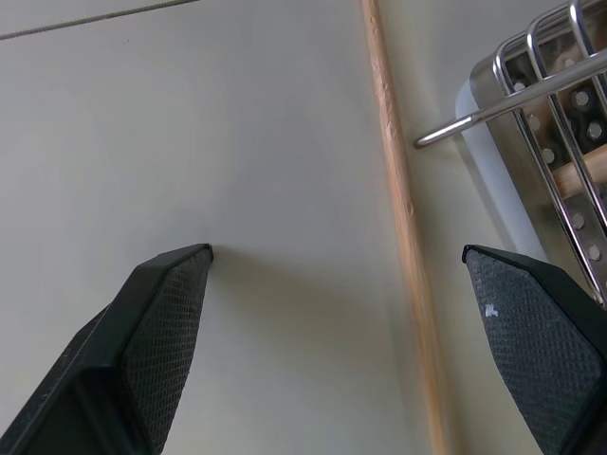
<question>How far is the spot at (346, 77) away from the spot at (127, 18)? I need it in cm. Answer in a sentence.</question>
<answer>The distance from the spot at (346, 77) to the spot at (127, 18) is 6.7 centimeters.</answer>
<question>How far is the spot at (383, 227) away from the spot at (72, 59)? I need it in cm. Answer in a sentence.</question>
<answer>The distance from the spot at (383, 227) to the spot at (72, 59) is 10.2 centimeters.</answer>
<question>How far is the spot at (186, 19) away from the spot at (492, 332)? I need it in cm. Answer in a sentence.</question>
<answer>The distance from the spot at (186, 19) to the spot at (492, 332) is 12.0 centimeters.</answer>
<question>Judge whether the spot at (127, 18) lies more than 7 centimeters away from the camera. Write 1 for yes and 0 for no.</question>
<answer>1</answer>
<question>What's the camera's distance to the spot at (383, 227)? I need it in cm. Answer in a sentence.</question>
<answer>The depth of the spot at (383, 227) is 11.0 centimeters.</answer>
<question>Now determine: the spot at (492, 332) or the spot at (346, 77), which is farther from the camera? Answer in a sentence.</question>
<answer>Comparing the spot at (346, 77) and the spot at (492, 332), the more distant object is the spot at (346, 77).</answer>
